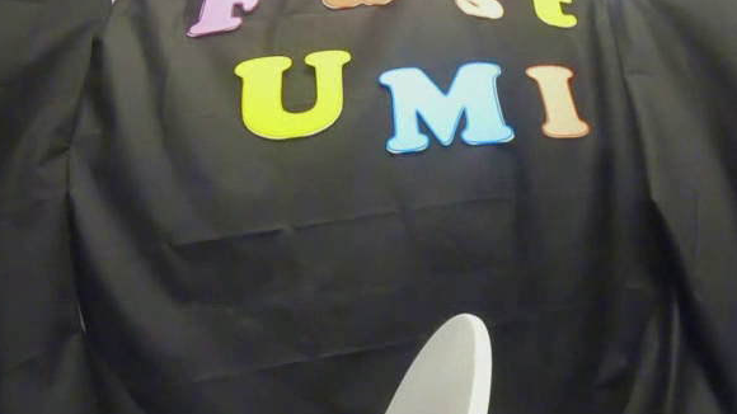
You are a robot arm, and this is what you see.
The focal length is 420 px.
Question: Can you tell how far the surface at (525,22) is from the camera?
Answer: 1.293 metres.

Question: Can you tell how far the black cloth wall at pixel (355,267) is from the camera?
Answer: 1.089 metres.

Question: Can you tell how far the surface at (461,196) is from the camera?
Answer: 1.143 metres.

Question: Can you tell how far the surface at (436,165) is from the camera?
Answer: 1.162 metres.

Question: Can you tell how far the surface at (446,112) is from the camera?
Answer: 1.204 metres.

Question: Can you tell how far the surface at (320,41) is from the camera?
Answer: 1.240 metres.

